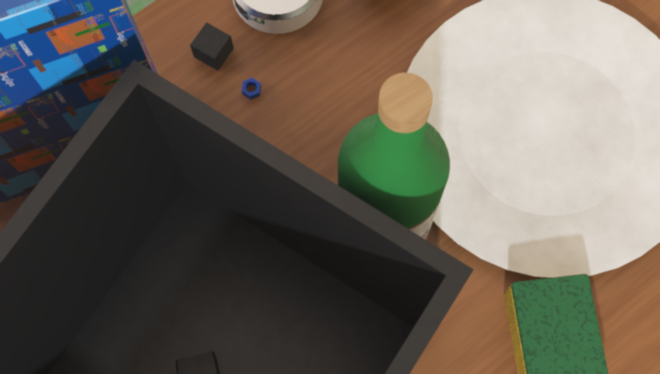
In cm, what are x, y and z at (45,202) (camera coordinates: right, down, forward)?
(-17.9, 1.0, 60.0)

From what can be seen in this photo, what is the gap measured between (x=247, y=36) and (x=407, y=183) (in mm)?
327

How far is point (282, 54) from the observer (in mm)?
870

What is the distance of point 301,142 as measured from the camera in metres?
0.845

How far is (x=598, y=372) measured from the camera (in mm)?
743

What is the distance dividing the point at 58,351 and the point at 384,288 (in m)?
0.272

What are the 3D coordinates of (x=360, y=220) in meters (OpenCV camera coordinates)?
(0.019, 0.021, 0.595)

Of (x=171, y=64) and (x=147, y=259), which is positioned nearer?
(x=147, y=259)

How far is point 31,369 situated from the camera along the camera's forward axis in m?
0.741

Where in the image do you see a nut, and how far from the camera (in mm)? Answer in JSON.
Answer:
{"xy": [248, 83], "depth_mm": 856}

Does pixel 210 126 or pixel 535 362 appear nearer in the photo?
pixel 210 126

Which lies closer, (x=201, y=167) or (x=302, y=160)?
(x=201, y=167)

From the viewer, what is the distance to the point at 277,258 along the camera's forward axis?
0.811 meters

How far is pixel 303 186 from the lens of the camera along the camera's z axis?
1.975 feet

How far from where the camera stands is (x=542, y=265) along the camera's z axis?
0.797 meters

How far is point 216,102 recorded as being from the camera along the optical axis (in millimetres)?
856

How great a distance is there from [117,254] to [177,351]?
0.095m

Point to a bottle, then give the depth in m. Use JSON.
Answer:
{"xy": [398, 156], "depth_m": 0.581}

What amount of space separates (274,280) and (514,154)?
0.778 feet
